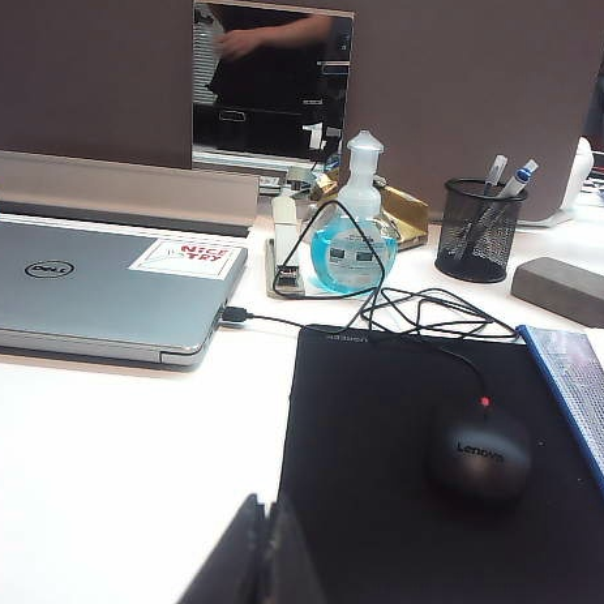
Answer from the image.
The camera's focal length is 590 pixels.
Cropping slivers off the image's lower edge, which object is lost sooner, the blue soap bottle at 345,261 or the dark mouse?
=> The dark mouse.
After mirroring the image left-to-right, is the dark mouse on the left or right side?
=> Left.
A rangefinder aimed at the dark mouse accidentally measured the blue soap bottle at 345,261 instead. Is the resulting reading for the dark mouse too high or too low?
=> Too high.
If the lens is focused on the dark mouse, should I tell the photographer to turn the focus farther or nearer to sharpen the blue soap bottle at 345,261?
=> Farther.
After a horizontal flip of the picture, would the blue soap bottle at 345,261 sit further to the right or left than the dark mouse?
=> Right.
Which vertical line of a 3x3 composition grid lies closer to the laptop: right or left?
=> Left.
